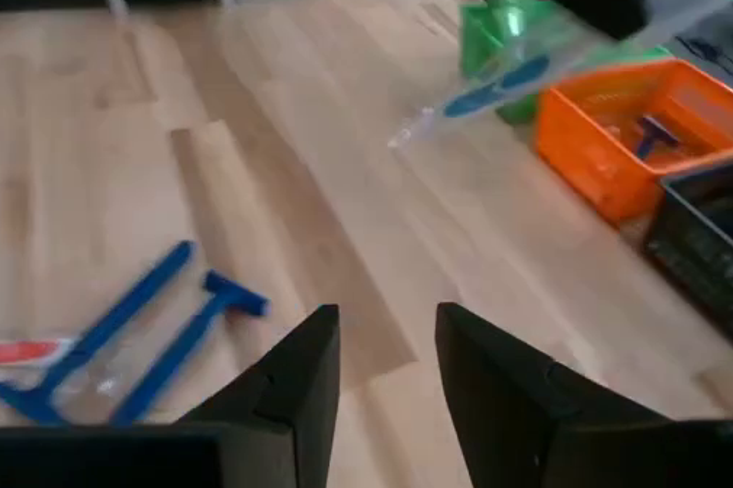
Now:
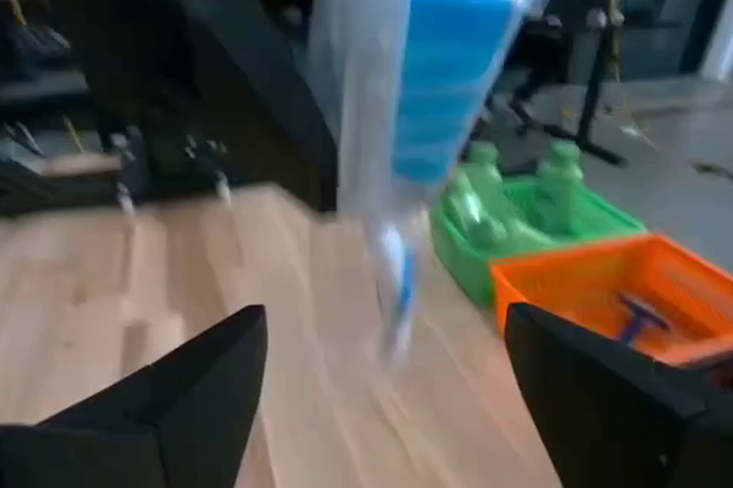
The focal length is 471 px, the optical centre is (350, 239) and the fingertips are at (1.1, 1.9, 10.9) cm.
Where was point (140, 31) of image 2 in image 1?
out of view
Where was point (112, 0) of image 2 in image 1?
out of view
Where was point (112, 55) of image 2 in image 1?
out of view
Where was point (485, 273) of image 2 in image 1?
[528, 88]
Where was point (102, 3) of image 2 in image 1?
out of view
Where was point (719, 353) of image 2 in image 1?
[719, 163]
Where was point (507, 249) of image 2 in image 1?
[552, 62]
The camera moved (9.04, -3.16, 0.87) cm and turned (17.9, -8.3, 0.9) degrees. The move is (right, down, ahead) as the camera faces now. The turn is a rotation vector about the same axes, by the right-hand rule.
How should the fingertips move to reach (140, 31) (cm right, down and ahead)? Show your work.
In image 1: out of view, so can't triangulate
Depth ≈ 10.2 cm
Right of the camera = (x - centre x) × depth / focal length = (140 - 350) × 10.2 / 471 = -4.5 cm
Down from the camera = (y - centre y) × depth / focal length = (31 - 239) × 10.2 / 471 = -4.5 cm
Offset = (right, down, depth) - fingertips = (-4.5, -4.5, 10.2) - (1.1, 1.9, 10.9) = (-5.6, -6.4, -0.7) cm
Between the fingers? no
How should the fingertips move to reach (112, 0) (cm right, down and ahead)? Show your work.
In image 1: out of view, so can't triangulate
Depth ≈ 9.7 cm
Right of the camera = (x - centre x) × depth / focal length = (112 - 350) × 9.7 / 471 = -4.9 cm
Down from the camera = (y - centre y) × depth / focal length = (0 - 239) × 9.7 / 471 = -4.9 cm
Offset = (right, down, depth) - fingertips = (-4.9, -4.9, 9.7) - (1.1, 1.9, 10.9) = (-6.0, -6.8, -1.2) cm
Between the fingers? no
